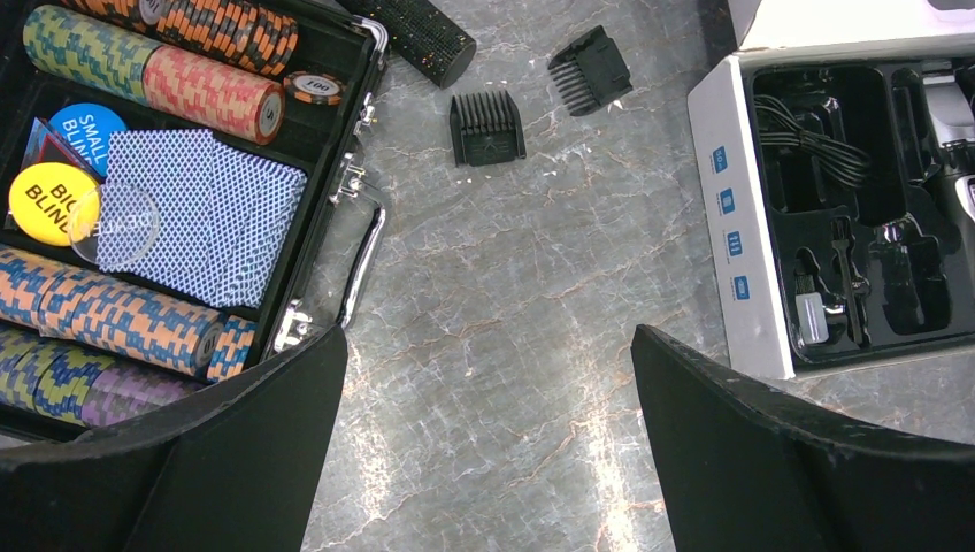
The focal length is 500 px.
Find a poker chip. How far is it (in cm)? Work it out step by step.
Location: (313, 86)
Endpoints: (283, 85), (343, 91)
Apparent span = √((343 − 283)² + (91 − 85)²) = 60 px
Actual span ≈ 3.6 cm
Depth = focal length × actual span / apparent span = 500 × 3.6 / 60 = 30.0 cm
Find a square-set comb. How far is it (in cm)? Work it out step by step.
Location: (586, 68)
Endpoints: (573, 42), (606, 104)
Apparent span = √((606 − 573)² + (104 − 42)²) = 70 px
Actual span ≈ 5.0 cm
Depth = focal length × actual span / apparent span = 500 × 5.0 / 70 = 35.7 cm
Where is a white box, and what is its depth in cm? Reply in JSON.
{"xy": [793, 31], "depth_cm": 31.1}
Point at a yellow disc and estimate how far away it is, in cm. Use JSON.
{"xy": [52, 184], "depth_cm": 29.4}
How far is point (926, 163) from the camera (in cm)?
33.6
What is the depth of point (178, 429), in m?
0.08
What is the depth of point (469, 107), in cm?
34.5
